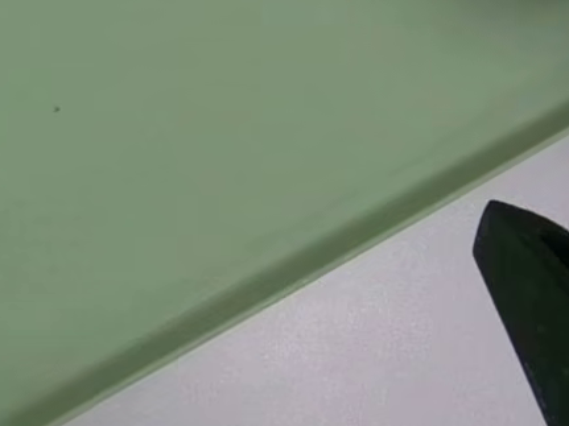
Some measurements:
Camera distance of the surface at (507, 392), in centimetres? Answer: 34.8 centimeters
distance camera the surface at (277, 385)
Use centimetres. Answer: 30.1 centimeters
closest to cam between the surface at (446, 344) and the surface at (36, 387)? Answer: The surface at (36, 387)
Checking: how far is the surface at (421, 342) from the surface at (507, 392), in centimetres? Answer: 4.4 centimeters
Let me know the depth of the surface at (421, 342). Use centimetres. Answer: 32.9 centimeters
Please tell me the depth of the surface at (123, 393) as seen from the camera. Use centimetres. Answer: 27.5 centimeters
